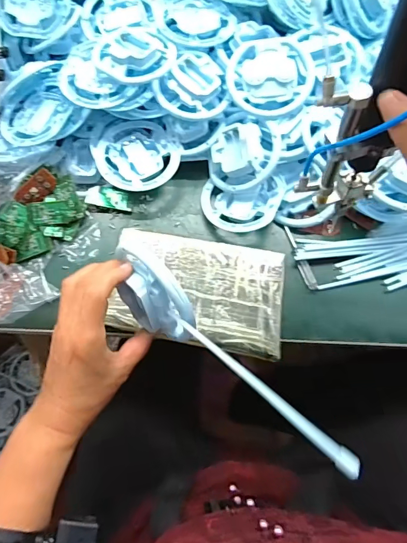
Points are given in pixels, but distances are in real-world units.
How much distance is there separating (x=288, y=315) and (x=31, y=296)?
0.993 ft

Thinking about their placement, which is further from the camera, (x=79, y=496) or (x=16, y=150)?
(x=79, y=496)

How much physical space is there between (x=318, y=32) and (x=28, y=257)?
0.470 meters

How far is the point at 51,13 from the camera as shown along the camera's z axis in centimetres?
48.4

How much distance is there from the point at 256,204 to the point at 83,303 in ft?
0.888

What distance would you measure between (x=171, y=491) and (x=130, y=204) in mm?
329

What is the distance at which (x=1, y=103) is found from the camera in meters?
0.485

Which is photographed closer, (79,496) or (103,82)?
(103,82)

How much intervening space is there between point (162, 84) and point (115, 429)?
0.468 meters

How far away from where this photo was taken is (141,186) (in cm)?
48.7

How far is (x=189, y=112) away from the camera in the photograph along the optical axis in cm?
48.2

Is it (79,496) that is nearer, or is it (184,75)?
(184,75)

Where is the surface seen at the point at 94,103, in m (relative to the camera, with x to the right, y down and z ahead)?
(-0.137, -0.211, 0.468)

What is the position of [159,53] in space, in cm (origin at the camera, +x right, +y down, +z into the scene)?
(-5.5, -27.2, 46.0)

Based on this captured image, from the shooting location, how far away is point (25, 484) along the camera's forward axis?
310 millimetres

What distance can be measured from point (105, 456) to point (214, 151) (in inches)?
16.81

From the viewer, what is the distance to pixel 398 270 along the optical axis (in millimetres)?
491

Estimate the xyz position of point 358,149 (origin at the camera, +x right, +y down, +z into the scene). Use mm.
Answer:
(120, -96, 306)

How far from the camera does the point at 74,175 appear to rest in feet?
1.638

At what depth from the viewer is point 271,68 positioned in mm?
472

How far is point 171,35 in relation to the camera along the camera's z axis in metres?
0.477
